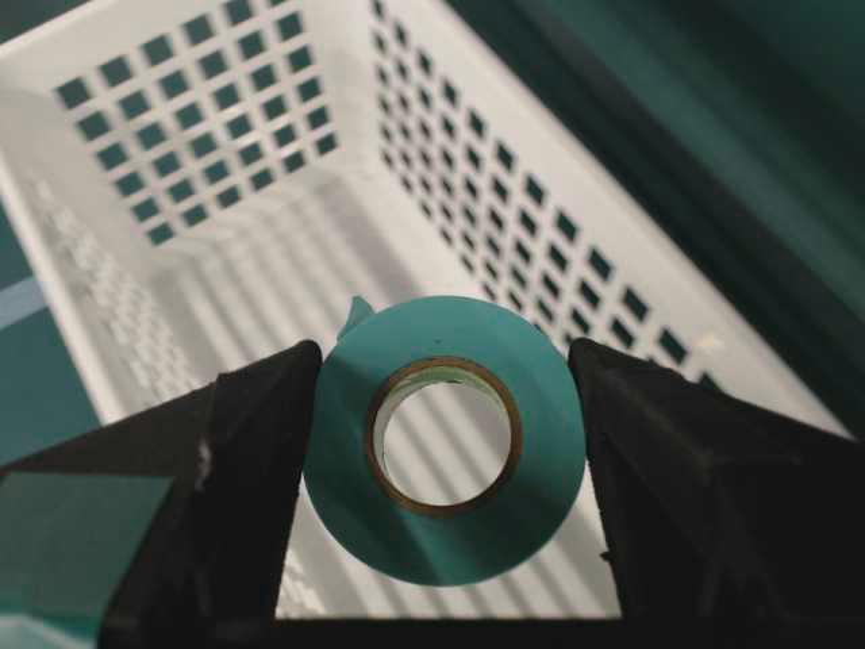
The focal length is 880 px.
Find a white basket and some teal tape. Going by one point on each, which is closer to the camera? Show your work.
White basket: pixel (439, 181), depth ≈ 32.3 cm
Teal tape: pixel (469, 546), depth ≈ 13.8 cm
Compare the depths: 13.8 < 32.3
Closer: teal tape
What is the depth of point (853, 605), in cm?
7.7
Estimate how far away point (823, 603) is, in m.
0.077
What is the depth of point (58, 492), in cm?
8.4
